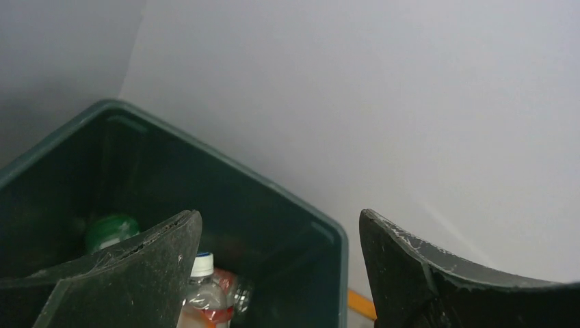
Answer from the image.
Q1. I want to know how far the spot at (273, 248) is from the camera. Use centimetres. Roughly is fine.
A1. About 41 centimetres

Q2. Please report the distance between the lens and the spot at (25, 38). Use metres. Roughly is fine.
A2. About 0.22 metres

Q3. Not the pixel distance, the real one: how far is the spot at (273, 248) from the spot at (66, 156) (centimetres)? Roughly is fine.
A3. About 26 centimetres

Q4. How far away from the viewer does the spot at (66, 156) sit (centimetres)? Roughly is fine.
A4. About 26 centimetres

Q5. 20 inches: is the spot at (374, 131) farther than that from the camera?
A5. No

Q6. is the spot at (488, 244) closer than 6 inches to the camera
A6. No

